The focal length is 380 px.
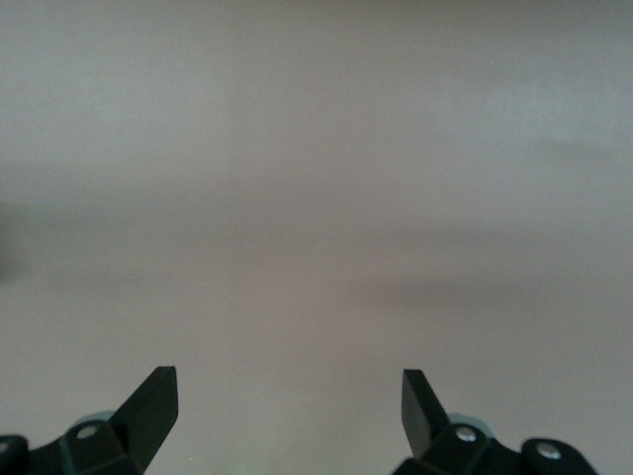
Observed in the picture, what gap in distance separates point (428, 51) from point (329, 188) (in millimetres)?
227

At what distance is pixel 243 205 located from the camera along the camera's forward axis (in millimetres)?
553

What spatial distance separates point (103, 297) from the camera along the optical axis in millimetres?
578

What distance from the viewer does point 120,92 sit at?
0.51 m

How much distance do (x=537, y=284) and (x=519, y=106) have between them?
10.80 inches

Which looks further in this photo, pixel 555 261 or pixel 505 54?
pixel 555 261

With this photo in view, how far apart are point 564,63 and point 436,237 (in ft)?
0.97

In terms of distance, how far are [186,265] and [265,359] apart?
7.68 inches

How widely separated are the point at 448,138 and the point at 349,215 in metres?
0.18

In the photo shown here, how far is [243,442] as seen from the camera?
0.65 meters

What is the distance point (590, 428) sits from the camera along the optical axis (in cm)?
67.2

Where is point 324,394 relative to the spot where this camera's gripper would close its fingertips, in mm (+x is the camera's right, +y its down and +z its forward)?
(21, 198, 469)

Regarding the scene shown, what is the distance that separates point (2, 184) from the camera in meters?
0.53

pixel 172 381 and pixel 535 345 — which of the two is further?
pixel 535 345

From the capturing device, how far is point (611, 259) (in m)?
0.60

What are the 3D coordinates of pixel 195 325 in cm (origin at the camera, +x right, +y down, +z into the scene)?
(-19.2, 13.4, 59.4)

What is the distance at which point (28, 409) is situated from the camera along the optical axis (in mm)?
616

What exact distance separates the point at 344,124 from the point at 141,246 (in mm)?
344

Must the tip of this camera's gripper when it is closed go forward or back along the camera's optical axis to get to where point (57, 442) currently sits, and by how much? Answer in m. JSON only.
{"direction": "back", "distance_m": 0.055}

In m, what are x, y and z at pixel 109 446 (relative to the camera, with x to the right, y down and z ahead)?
(-0.058, 0.058, 0.106)

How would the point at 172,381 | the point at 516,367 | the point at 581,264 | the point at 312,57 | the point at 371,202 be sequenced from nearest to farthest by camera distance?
the point at 172,381 < the point at 312,57 < the point at 371,202 < the point at 581,264 < the point at 516,367

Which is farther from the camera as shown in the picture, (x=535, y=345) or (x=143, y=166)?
(x=535, y=345)

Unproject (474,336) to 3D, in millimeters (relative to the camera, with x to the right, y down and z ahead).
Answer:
(252, 159, 618)

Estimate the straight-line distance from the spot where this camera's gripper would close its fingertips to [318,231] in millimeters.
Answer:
409

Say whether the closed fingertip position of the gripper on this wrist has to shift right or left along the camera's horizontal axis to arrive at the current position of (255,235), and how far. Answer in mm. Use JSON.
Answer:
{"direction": "left", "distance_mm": 82}

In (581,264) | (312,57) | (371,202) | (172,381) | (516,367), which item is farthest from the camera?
(516,367)

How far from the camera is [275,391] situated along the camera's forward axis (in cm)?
62.7
